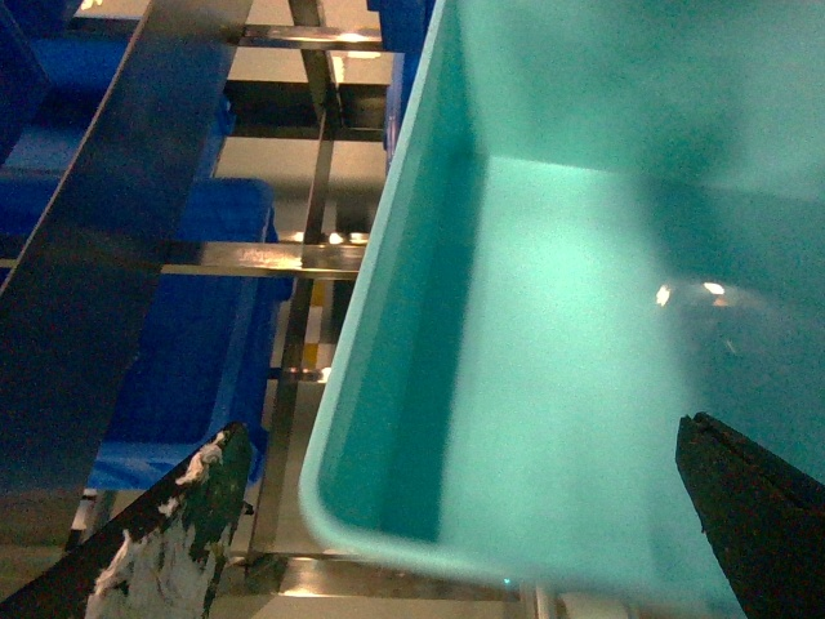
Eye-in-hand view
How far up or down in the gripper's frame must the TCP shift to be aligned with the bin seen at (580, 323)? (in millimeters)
59 millimeters down
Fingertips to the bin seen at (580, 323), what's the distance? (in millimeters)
170 millimeters
